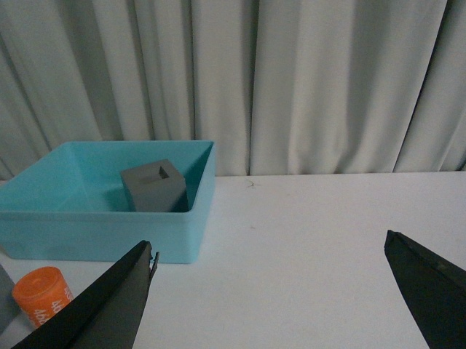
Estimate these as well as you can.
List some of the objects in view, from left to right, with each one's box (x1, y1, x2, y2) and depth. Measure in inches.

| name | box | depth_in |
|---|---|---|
| gray curtain | [0, 0, 466, 179] | 20.9 |
| orange cylindrical container | [12, 266, 74, 327] | 11.9 |
| gray object | [120, 159, 189, 212] | 18.7 |

